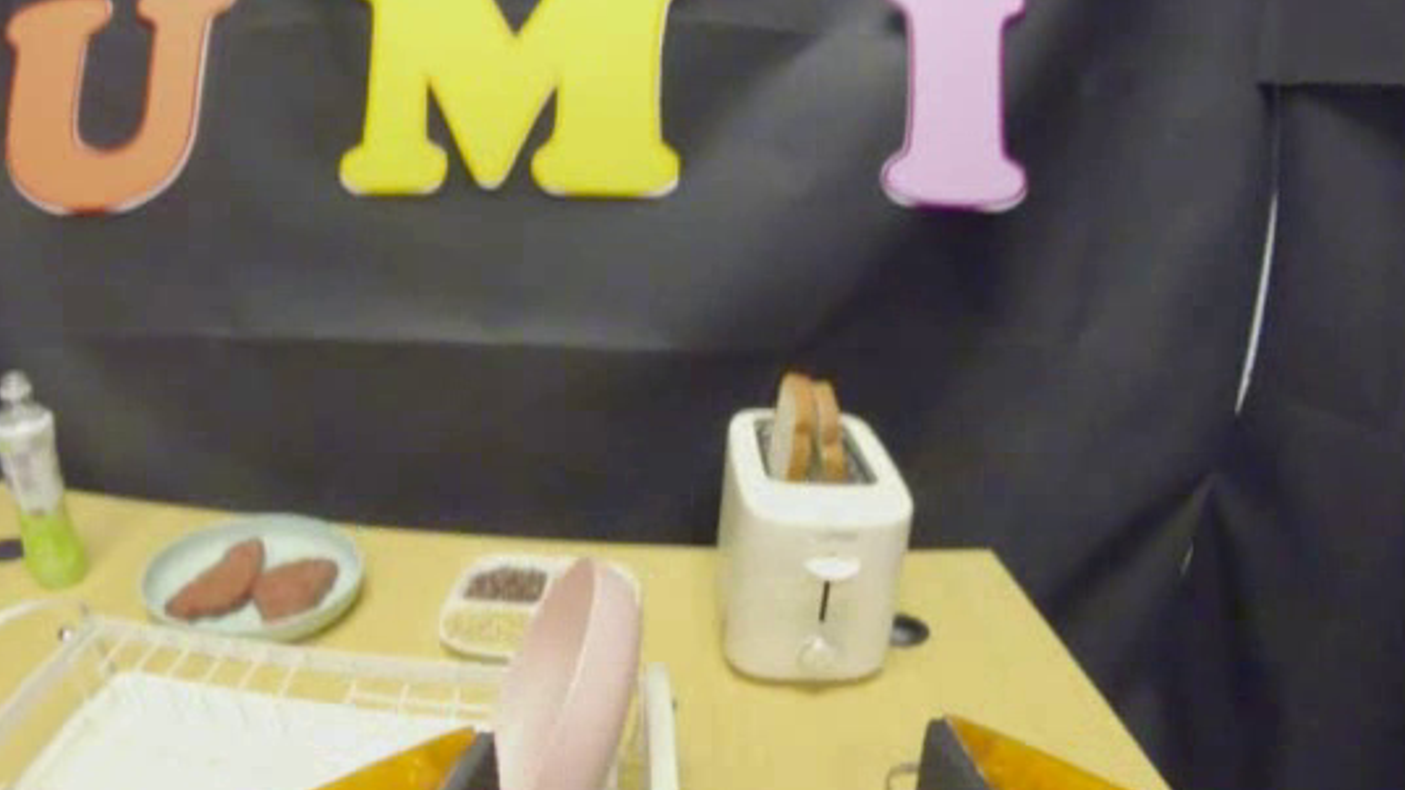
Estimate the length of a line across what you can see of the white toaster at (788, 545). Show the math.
True span ≈ 12.8 cm
Opposite edges: (717, 540), (903, 555)
Apparent span = √((903 − 717)² + (555 − 540)²) = 187 px
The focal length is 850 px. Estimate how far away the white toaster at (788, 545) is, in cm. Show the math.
Depth = focal length × true span / apparent span = 850 × 12.8 / 187 = 58.2 cm
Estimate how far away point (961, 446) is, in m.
0.934
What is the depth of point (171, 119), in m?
0.718
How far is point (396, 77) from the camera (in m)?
0.757
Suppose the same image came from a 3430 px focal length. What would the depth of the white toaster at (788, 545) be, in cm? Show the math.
Depth = focal length × true span / apparent span = 3430 × 12.8 / 187 = 234.8 cm
